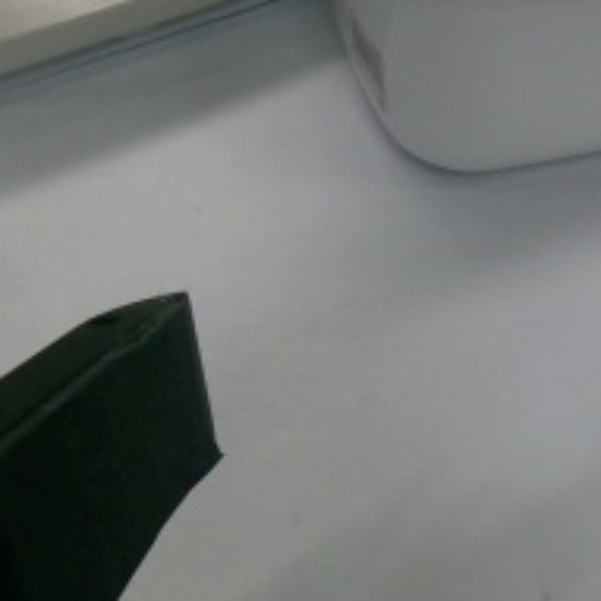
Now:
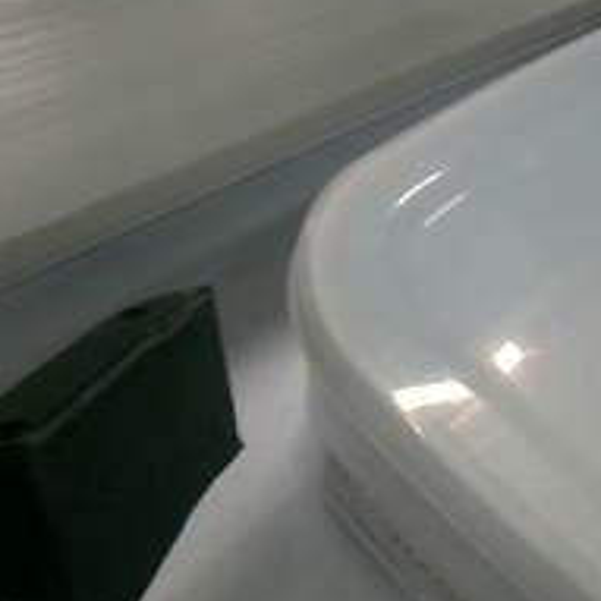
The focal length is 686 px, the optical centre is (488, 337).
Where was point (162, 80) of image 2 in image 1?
out of view
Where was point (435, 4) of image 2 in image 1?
out of view
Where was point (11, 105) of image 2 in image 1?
out of view
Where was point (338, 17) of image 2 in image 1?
out of view
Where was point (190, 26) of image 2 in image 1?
out of view
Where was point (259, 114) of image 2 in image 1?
out of view
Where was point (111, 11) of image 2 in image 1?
out of view
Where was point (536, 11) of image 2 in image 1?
out of view
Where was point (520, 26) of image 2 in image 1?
out of view
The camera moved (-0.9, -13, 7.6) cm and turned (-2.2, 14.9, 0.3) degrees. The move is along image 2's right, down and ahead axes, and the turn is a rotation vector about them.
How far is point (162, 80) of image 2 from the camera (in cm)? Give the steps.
Match in image 1: out of view, so can't triangulate
Depth by eye ~ 17.0 cm
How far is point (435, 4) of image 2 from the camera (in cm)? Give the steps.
Match in image 1: out of view, so can't triangulate
Depth by eye ~ 22.2 cm
